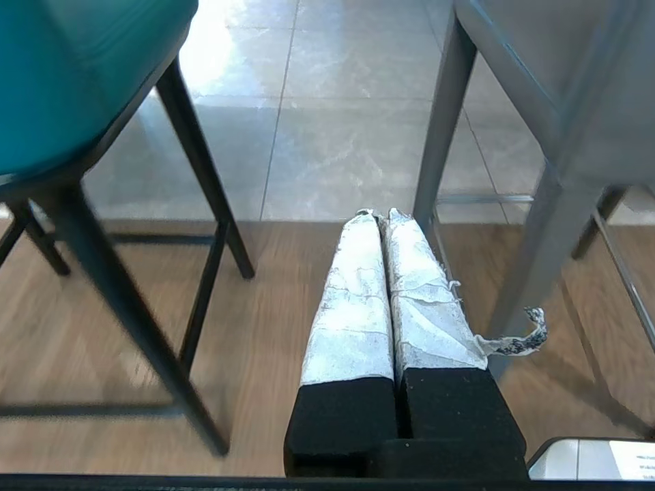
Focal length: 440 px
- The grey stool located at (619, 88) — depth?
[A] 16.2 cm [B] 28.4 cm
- [B] 28.4 cm
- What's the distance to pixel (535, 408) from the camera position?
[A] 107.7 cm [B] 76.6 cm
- [B] 76.6 cm
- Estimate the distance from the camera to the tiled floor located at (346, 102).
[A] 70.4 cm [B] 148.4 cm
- [B] 148.4 cm
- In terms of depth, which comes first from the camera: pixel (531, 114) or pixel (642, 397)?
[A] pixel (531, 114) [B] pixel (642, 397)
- [A] pixel (531, 114)
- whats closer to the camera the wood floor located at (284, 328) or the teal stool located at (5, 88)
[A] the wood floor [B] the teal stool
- [B] the teal stool
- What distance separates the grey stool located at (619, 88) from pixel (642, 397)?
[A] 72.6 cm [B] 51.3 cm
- [A] 72.6 cm
